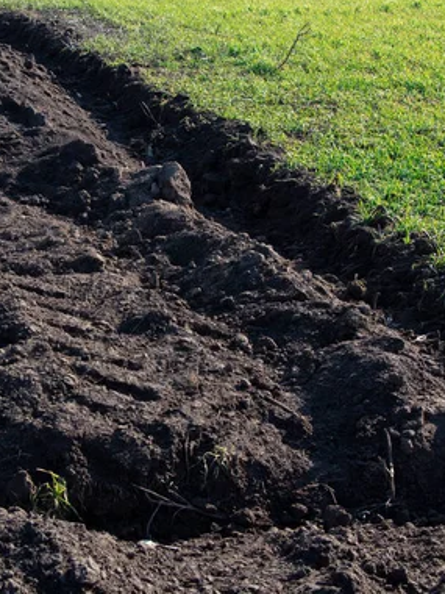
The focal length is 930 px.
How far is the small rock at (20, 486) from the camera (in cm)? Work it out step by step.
Edges: (22, 469), (22, 504)
Actual size: about 13.1 cm
Size in the image = 504 - 469 = 35 px
Depth = focal length * actual size / size in the image = 930 * 13.1 / 35 = 348.1 cm
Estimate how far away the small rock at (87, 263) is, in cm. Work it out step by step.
Edges: (69, 263), (105, 262)
Actual size: about 20.6 cm
Size in the image = sqrt((105 - 69)^2 + (263 - 262)^2) = 36 px
Depth = focal length * actual size / size in the image = 930 * 20.6 / 36 = 532.2 cm
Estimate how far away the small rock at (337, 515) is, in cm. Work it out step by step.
Edges: (322, 516), (352, 516)
Actual size: about 11.5 cm
Size in the image = 352 - 322 = 30 px
Depth = focal length * actual size / size in the image = 930 * 11.5 / 30 = 356.5 cm
